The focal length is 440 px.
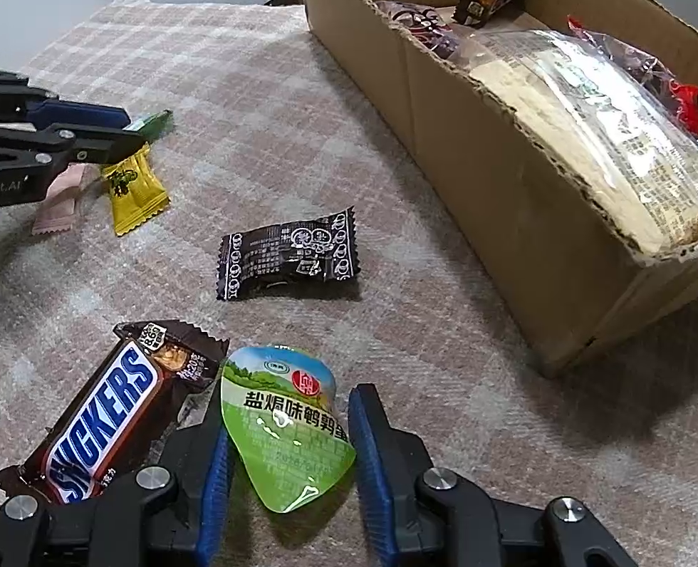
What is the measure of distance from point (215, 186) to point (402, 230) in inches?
3.22

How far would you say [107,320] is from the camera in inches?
5.75

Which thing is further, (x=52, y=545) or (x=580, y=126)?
(x=580, y=126)

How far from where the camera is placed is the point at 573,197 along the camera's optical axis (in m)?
0.09

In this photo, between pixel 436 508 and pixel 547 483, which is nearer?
pixel 436 508

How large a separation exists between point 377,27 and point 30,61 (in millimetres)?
364

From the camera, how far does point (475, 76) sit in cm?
15.1

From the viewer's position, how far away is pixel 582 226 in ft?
0.28

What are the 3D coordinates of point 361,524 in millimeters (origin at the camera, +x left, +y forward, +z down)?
(-5, 108, 66)

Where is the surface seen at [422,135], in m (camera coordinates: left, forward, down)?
(-0.028, 0.154, -0.054)

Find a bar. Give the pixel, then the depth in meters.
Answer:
(117, 419), 0.105 meters

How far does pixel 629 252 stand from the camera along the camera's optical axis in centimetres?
7.7

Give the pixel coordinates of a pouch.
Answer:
(288, 426)

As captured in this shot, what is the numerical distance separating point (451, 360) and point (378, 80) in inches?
4.58

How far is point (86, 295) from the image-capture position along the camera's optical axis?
153 mm

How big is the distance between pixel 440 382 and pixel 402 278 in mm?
39

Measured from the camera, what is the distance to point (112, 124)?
195mm

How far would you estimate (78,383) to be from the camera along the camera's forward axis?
0.13m
